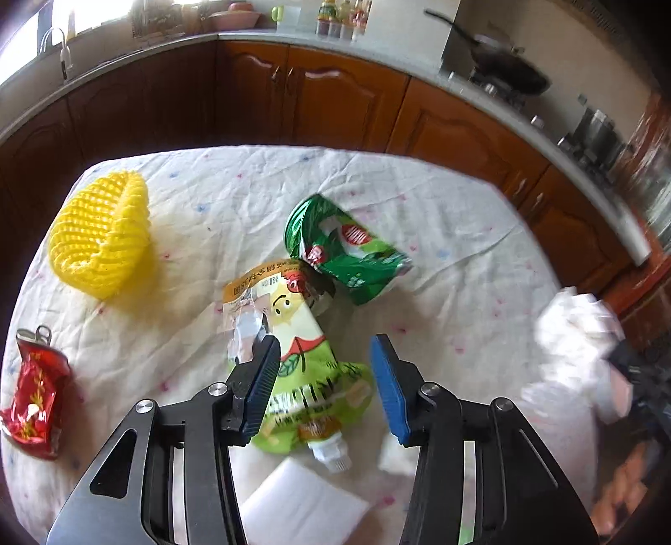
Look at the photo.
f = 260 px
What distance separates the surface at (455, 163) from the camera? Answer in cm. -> ~63.3 centimetres
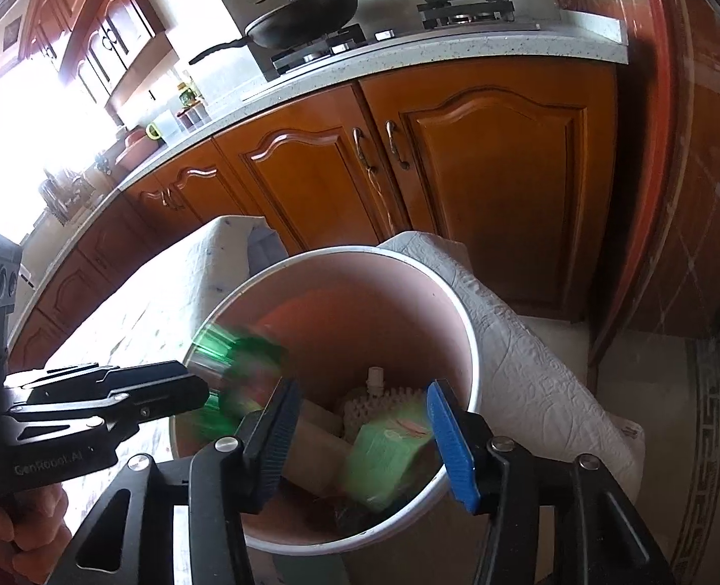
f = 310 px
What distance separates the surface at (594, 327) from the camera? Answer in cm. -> ~65.4 centimetres
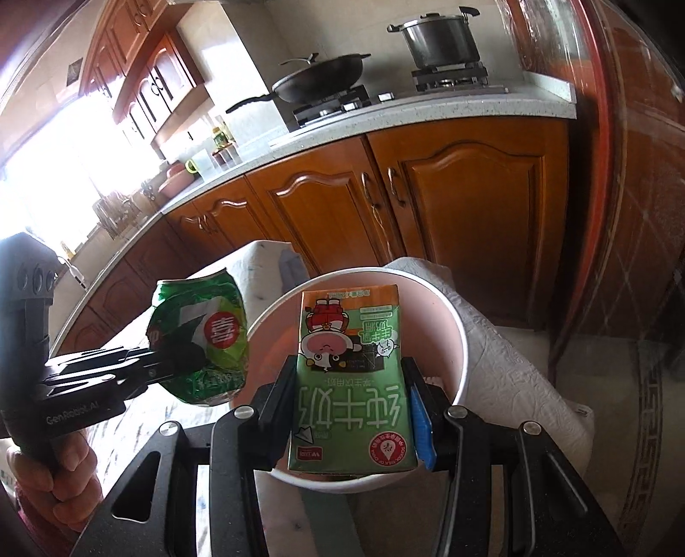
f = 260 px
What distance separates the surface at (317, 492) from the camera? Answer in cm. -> ~19.6 centimetres
